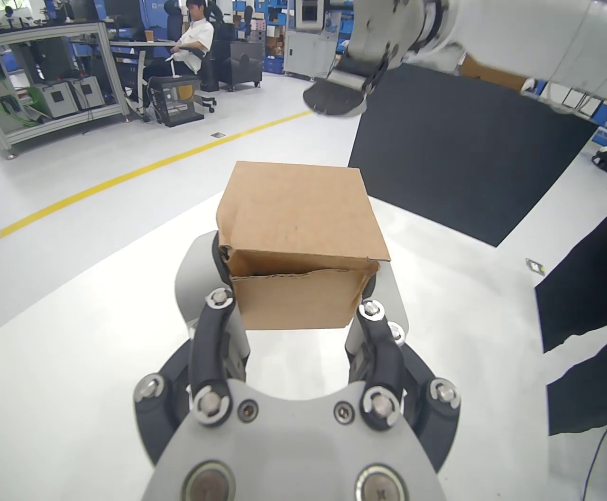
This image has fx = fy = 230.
Q1. Range to the black mat at (455, 156)?
A: 79 in B: 124 in C: 32 in D: 50 in
A1. C

Q2. Let me check the distance from the black mat at (455, 156) to the carton at (299, 246).
A: 64 in B: 15 in C: 39 in D: 24 in
A2. C

Q3. What is the depth value of the spot at pixel (57, 276)?
A: 25 in B: 40 in C: 15 in D: 9 in
A3. B

Q4. Tell me the distance from the viewpoint to the carton at (299, 246).
A: 4 in B: 7 in
A4. A

